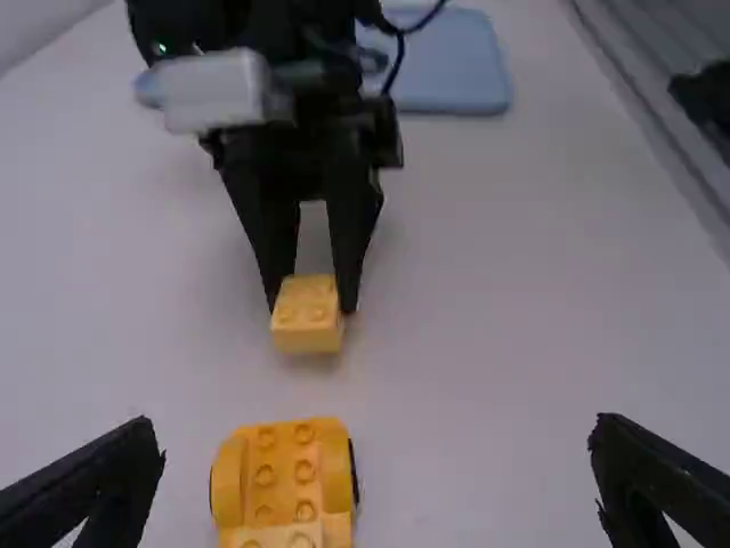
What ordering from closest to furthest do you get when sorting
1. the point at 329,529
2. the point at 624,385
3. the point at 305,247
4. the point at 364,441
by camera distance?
the point at 329,529, the point at 364,441, the point at 624,385, the point at 305,247

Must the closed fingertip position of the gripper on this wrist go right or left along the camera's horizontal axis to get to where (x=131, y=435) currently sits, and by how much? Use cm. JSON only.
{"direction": "left", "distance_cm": 4.7}

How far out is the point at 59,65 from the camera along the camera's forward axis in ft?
1.672

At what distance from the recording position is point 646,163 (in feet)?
1.268

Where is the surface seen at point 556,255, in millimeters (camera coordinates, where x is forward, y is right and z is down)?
(309, 126, -16)

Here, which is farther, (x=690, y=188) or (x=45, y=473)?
(x=690, y=188)

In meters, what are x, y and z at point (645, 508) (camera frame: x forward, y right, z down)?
(0.081, 0.050, 0.042)

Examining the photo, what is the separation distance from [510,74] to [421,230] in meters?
0.289

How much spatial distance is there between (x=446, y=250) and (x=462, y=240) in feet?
0.055

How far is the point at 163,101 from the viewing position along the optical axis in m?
0.158

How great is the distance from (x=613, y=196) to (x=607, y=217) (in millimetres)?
29

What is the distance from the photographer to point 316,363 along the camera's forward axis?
9.78 inches

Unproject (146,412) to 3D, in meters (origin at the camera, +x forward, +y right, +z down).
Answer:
(0.227, -0.117, 0.069)

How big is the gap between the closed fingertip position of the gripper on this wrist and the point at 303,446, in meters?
0.111

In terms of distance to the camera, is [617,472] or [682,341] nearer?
[617,472]

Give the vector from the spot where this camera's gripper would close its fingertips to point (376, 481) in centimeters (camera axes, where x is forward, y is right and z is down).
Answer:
(11.1, 0.0, 6.0)

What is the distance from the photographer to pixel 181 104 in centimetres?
15.6

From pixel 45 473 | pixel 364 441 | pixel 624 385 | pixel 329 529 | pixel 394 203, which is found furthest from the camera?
pixel 394 203

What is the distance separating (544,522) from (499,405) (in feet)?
0.185

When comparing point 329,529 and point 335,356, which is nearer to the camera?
point 329,529

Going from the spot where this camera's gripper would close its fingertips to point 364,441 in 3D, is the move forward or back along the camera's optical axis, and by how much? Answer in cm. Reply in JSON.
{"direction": "forward", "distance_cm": 12.4}

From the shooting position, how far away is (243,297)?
0.916ft

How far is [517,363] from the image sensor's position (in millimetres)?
249

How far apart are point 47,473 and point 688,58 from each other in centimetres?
60.8

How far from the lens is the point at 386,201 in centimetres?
34.5

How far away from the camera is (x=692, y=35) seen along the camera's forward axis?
503 mm

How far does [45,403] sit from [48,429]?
17 mm
